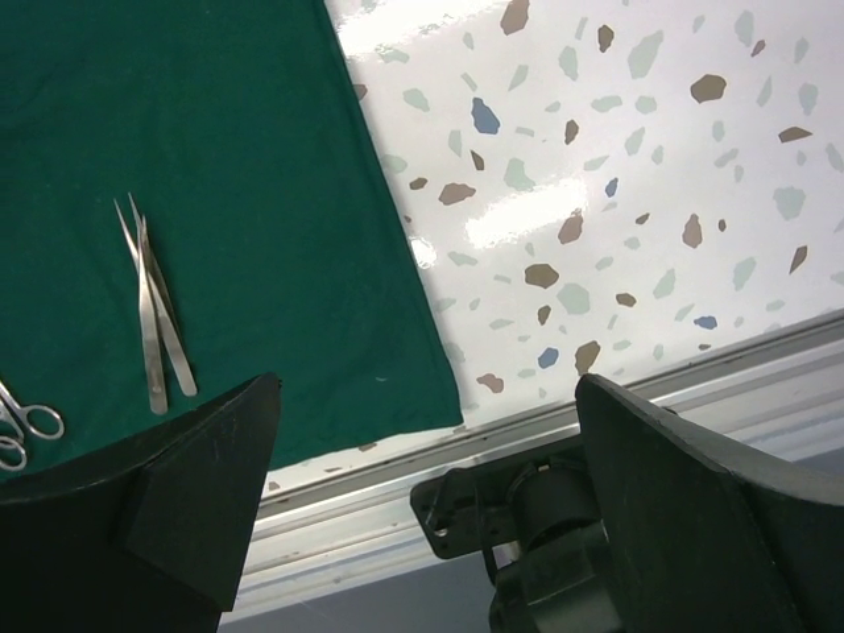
Question for the scene: gripper goes 300 millimetres ahead in its facing direction — is the tweezers at [153, 297] still beyond it?
(a) No (b) Yes
=> (a) No
How far do the fingertips need to slide left or right to match up with the tweezers at [153, 297]?
(a) 169 millimetres to the right (b) 169 millimetres to the left
=> (b) 169 millimetres to the left
